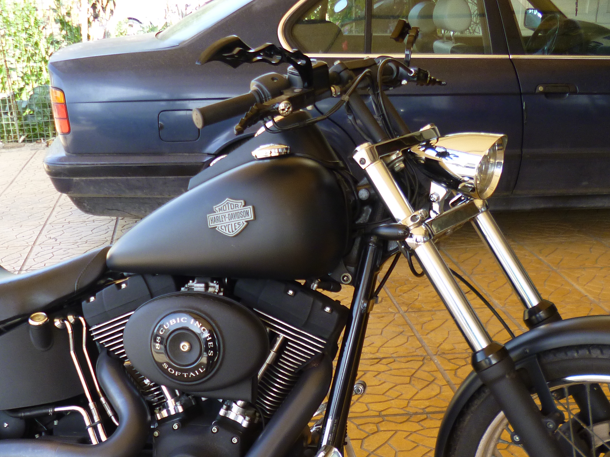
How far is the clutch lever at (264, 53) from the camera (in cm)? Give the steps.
Opposite edges: (202, 52), (314, 78)
Real size ≈ 19.2 cm
Size in the image = √((314 - 202)² + (78 - 52)²) = 115 px
Focal length ≈ 790 px
Distance from the camera = focal length · real size / size in the image = 790 · 19.2 / 115 = 131.9 cm
